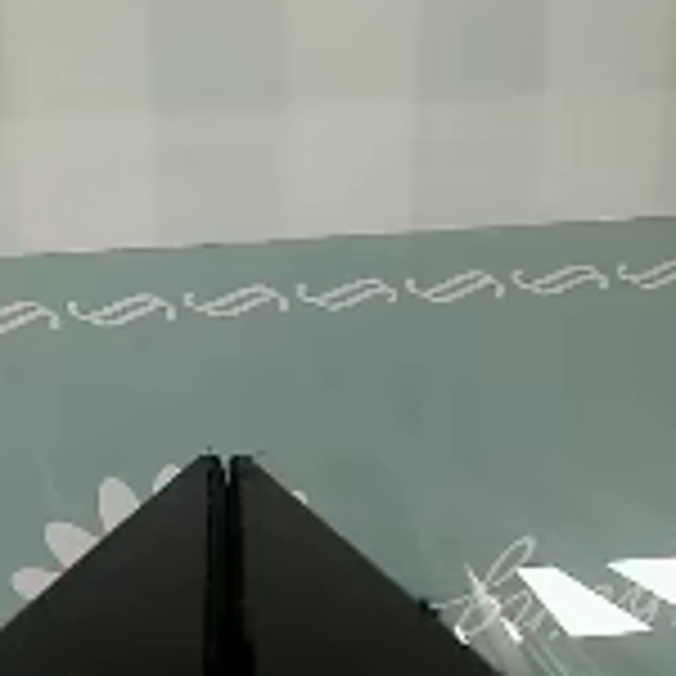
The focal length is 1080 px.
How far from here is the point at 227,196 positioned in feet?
1.045

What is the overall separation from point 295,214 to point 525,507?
5.18 inches

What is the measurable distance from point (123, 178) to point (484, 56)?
11.2 centimetres

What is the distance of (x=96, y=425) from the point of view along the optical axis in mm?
330

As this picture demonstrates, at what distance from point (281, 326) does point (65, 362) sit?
0.220 feet

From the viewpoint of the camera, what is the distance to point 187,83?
0.306 meters

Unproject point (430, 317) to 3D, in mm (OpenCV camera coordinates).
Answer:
(29, -6, 346)

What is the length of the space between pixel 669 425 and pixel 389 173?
135 mm

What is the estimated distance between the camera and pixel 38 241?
1.013 ft

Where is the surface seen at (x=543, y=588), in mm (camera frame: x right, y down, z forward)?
(71, 87, 387)

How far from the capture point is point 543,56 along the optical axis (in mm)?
329

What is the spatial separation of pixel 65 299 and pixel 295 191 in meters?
0.076

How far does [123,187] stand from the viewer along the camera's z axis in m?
0.310

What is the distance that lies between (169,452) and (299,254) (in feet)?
0.245

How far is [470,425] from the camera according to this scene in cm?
36.1

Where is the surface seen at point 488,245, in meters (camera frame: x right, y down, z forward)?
(0.047, -0.029, 0.344)

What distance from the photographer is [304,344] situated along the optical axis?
33.9cm

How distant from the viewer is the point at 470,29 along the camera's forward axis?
0.321 m
